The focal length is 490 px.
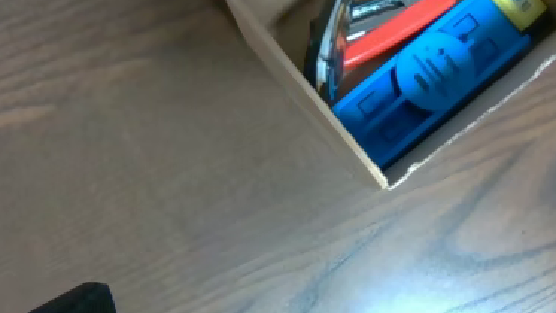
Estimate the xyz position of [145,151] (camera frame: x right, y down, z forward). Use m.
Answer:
(-0.091, -0.004, 0.352)

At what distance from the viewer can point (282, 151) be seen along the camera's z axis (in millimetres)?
345

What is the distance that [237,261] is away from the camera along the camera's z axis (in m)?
0.34

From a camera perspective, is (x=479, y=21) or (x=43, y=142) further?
(x=43, y=142)

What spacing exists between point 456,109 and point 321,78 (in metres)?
0.10

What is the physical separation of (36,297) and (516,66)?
358 millimetres

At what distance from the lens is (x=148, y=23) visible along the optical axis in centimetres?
35.8

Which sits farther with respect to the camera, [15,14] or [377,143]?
[15,14]

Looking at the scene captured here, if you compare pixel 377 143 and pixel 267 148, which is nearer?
pixel 377 143

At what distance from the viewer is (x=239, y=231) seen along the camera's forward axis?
34.4cm

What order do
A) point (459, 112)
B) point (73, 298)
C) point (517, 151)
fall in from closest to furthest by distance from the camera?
point (73, 298), point (459, 112), point (517, 151)

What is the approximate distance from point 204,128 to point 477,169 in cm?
19.6

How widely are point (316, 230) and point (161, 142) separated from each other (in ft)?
0.41

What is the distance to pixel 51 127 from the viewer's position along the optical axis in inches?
14.09

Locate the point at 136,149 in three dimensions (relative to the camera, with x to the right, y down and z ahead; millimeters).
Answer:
(-98, -5, 353)

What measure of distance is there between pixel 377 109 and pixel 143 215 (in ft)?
0.58

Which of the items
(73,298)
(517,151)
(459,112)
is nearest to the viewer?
(73,298)

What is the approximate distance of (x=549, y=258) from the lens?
32.6cm

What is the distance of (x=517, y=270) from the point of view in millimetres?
327

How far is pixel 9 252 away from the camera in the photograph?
355 mm

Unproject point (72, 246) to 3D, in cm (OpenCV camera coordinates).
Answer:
(-14.0, 6.2, 35.2)

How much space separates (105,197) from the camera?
0.35 m

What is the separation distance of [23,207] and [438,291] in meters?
0.29
